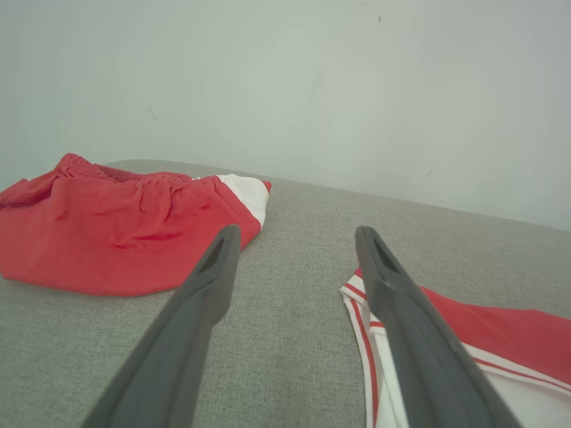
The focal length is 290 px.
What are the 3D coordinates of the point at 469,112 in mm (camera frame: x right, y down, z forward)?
(349, -193, 542)

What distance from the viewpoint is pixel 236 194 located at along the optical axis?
0.992 feet

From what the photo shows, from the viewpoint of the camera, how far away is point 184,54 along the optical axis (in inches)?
21.18

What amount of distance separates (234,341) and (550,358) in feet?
0.78

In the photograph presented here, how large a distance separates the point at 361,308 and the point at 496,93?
0.53 meters

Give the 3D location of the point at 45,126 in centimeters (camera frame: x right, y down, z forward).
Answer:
(-52.7, -19.2, 62.1)

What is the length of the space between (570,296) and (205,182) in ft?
1.29

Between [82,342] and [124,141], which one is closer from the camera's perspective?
[82,342]

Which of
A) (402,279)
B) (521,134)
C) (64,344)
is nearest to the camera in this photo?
(402,279)

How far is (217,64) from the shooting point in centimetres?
54.0

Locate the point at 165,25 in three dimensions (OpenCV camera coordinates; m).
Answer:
(-0.215, -0.339, 0.519)

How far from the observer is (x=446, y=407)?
0.05 meters

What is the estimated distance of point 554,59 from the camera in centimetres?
49.0

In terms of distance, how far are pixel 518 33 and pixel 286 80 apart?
1.324ft

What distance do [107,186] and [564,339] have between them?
0.42 m

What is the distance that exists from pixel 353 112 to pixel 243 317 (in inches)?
18.57

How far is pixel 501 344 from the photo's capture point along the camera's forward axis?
213 millimetres

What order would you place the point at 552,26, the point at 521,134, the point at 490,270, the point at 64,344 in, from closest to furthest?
the point at 64,344, the point at 490,270, the point at 552,26, the point at 521,134

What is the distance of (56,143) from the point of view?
63.7cm

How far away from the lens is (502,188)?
601 millimetres

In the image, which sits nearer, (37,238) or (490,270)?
(37,238)

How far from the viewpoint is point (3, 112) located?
61.3 centimetres
